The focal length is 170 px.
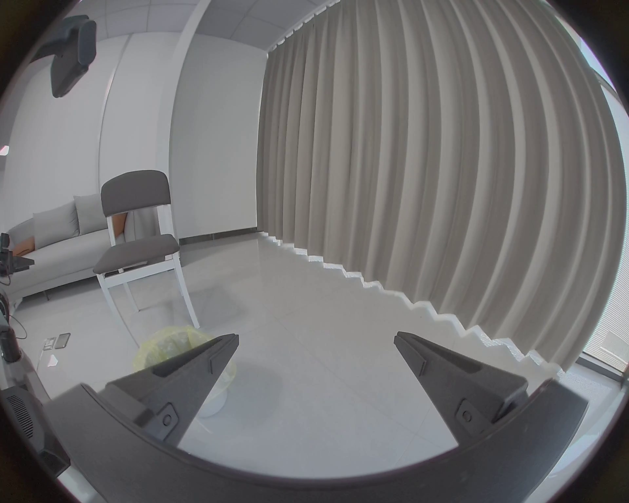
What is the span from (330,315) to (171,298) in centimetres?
103.4

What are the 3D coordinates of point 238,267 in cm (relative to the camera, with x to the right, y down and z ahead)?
(-62.5, 12.5, 132.5)

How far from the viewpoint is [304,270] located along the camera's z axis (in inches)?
51.61

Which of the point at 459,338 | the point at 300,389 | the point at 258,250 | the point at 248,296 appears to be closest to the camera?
the point at 300,389

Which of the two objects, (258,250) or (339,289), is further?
(258,250)

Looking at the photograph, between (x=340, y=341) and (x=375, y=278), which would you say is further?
(x=375, y=278)

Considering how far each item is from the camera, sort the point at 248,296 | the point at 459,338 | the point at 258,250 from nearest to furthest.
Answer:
the point at 459,338, the point at 248,296, the point at 258,250

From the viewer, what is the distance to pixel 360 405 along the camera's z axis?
428mm

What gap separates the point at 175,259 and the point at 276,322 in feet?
1.796

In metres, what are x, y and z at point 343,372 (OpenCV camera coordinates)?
(0.111, 0.454, 0.551)

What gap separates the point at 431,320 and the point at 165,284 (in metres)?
1.812

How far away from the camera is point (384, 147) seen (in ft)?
2.734

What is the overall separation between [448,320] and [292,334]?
2.747 ft

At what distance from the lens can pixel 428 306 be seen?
856 millimetres

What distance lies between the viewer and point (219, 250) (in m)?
1.670

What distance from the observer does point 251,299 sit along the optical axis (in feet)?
3.150

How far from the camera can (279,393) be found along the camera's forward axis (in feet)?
1.560

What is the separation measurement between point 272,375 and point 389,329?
0.559 metres

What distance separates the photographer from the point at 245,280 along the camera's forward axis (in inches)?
45.57

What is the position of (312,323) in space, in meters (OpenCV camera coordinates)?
(-0.011, 0.351, 0.797)

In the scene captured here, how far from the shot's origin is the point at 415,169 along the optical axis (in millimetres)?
786

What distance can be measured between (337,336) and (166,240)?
35.46 inches

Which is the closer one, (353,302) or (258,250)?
(353,302)
